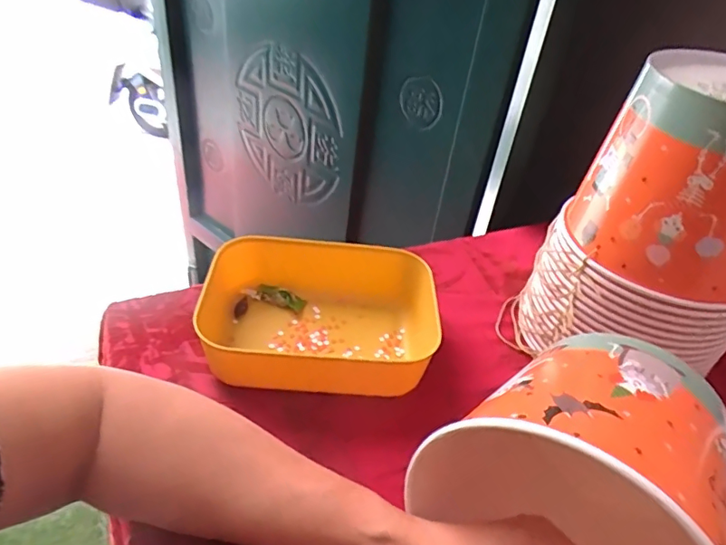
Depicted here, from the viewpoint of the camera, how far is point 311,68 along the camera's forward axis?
0.872 metres

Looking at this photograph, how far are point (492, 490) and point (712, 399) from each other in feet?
0.454

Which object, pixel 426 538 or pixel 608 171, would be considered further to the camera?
pixel 608 171

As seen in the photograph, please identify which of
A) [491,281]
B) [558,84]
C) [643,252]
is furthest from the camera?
[558,84]

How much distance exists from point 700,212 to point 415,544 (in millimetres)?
279

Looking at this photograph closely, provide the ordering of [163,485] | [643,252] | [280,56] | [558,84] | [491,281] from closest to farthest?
[163,485] < [643,252] < [491,281] < [558,84] < [280,56]

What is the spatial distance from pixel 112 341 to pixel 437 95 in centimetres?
47.5

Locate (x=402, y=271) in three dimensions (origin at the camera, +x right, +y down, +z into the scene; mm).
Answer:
(38, -1, 506)

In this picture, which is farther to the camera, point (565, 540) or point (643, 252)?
point (643, 252)

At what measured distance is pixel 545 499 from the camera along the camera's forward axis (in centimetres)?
29.3

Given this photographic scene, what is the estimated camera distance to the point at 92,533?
1.115 m

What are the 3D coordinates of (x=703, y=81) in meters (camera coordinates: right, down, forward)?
(0.250, -0.140, 0.384)

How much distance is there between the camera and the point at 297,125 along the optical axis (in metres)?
0.908

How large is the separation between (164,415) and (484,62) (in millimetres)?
512

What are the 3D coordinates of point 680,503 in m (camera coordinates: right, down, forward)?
(0.133, 0.097, 0.219)

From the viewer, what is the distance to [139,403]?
12.55 inches

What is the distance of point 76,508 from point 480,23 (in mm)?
1233

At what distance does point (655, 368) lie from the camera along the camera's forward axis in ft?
0.984

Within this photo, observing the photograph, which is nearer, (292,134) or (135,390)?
(135,390)

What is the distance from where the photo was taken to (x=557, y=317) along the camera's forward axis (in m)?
0.456

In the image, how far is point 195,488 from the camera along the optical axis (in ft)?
0.988

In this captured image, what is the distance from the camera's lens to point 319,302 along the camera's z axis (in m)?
0.514

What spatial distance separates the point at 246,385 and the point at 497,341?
0.237 metres
